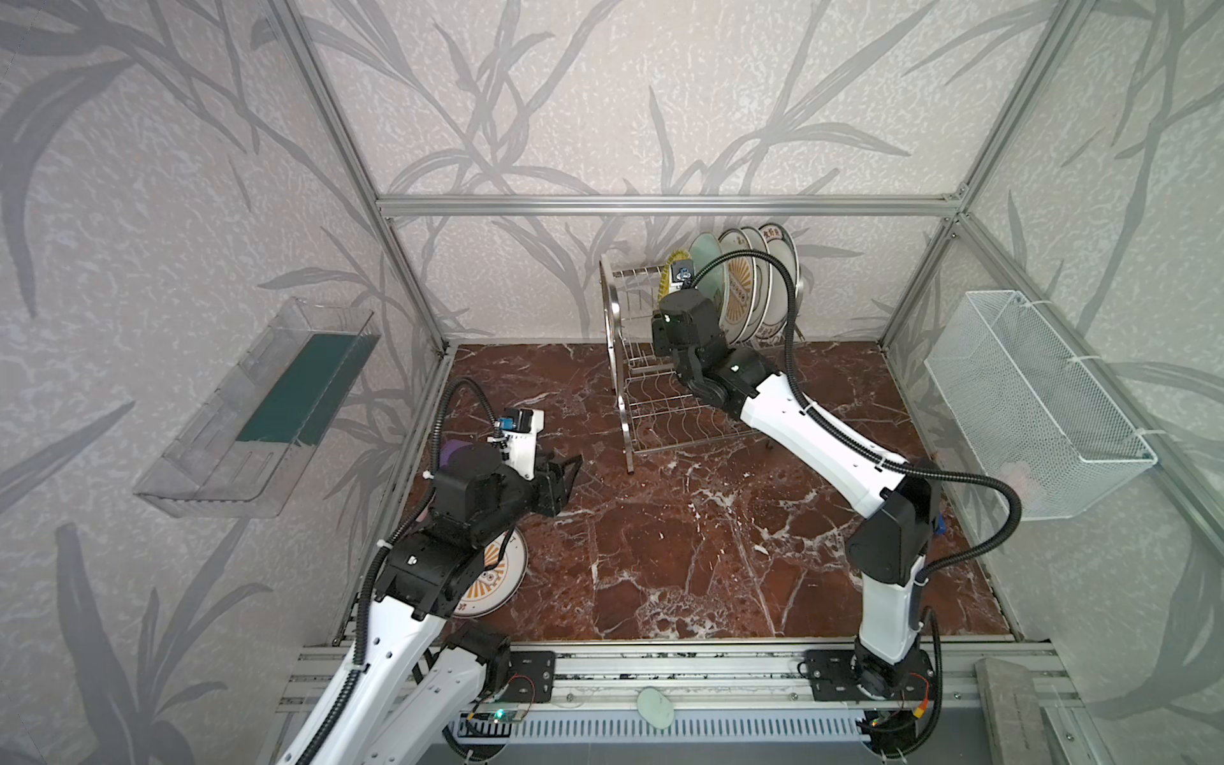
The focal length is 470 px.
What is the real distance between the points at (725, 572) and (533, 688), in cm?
37.1
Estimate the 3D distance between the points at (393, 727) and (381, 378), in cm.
70.4
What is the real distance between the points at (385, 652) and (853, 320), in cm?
121.2
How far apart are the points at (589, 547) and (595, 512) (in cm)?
7.2
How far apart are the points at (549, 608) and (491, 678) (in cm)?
17.1
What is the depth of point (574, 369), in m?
1.19
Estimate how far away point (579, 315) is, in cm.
122.0
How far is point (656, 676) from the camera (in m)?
0.77
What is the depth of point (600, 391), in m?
1.13
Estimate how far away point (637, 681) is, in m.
0.76
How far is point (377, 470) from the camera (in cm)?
100.9
